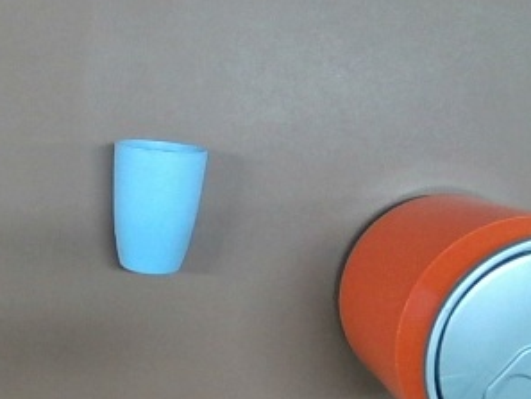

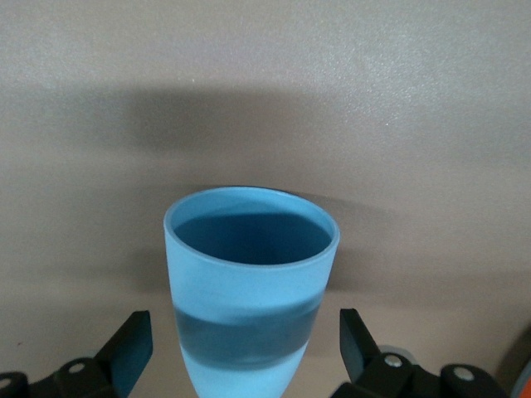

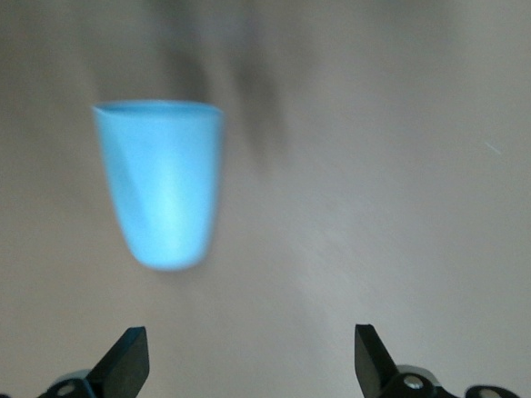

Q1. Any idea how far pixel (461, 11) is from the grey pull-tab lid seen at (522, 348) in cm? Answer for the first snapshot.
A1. Just about 31.3 cm.

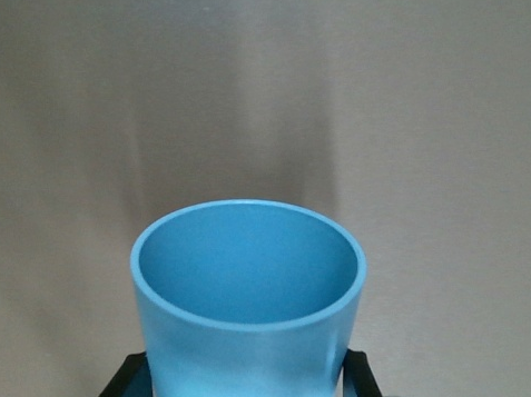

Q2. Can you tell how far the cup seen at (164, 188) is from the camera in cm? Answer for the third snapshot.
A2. Maybe 21.4 cm.

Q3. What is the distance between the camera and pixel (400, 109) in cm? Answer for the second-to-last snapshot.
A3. Maybe 26.8 cm.

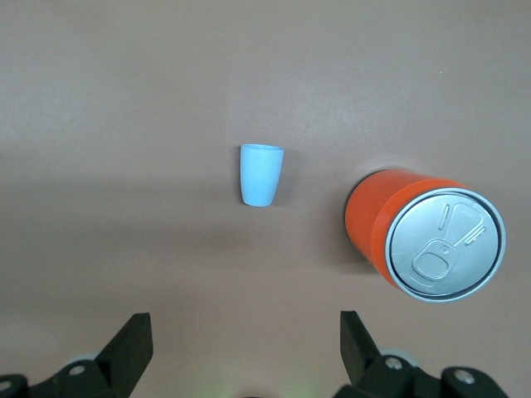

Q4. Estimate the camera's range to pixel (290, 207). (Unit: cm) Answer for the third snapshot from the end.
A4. Close to 28.8 cm.

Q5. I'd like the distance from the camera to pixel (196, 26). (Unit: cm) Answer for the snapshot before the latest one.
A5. Its depth is about 19.6 cm.

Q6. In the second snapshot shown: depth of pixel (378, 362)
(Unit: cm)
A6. Roughly 10.5 cm.

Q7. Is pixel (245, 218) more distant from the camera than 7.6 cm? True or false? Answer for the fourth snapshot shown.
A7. true

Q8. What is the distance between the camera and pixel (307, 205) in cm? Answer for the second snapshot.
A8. The camera is 17.4 cm from pixel (307, 205).

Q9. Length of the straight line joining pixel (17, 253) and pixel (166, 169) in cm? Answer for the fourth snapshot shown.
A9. Around 8.6 cm.

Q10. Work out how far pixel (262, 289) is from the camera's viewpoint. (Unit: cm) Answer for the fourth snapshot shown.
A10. Around 18.8 cm.

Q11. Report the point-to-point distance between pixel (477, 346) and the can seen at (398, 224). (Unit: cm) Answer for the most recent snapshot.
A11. Straight line: 47.0 cm.

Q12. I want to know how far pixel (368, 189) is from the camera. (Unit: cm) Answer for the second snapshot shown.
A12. 17.3 cm.

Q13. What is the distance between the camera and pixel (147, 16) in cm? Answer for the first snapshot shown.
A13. Depth: 60.3 cm.

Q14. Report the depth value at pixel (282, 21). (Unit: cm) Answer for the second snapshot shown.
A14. 15.0 cm.

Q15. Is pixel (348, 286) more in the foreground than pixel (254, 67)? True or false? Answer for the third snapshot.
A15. false

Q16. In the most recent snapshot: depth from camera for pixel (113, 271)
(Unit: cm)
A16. I'd say 66.5 cm.

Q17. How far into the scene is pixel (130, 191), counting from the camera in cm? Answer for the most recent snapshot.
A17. I'd say 63.4 cm.

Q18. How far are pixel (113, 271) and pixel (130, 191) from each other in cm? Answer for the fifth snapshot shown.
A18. roughly 17.6 cm

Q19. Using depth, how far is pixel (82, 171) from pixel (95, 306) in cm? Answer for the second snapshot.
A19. Looks like 9.1 cm.

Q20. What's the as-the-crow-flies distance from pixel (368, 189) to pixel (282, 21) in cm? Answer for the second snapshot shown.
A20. Close to 9.4 cm.

